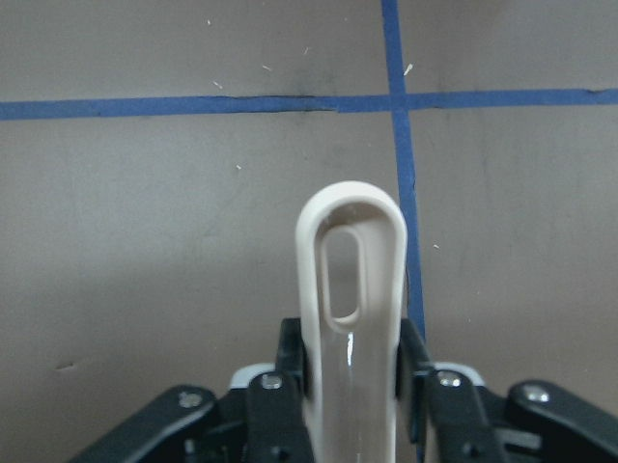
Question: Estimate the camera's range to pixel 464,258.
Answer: 10.5 in

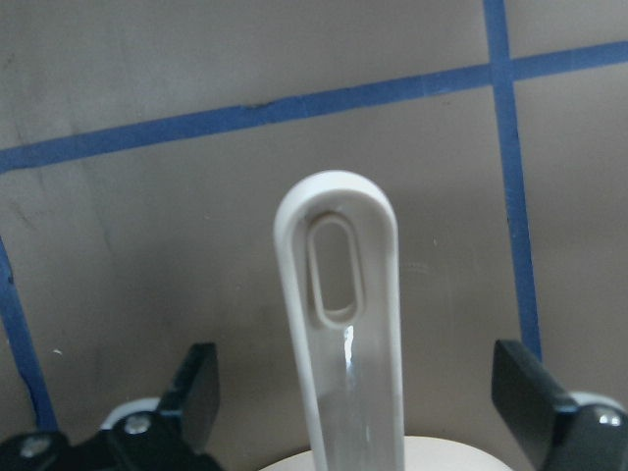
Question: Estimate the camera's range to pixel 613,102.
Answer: 8.5 in

